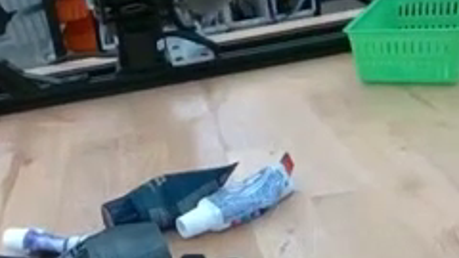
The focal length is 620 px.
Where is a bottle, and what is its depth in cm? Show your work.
Position in the image: (238, 205)
Edges: (179, 234), (289, 176)
Size in pixels = sqrt((289 - 179)**2 + (234 - 176)**2) = 124 px
Actual size ~ 9.0 cm
Distance from the camera = focal length * actual size / size in pixels = 620 * 9.0 / 124 = 45.0 cm
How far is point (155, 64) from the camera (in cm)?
72.7
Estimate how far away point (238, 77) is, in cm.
70.6
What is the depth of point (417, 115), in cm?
52.9
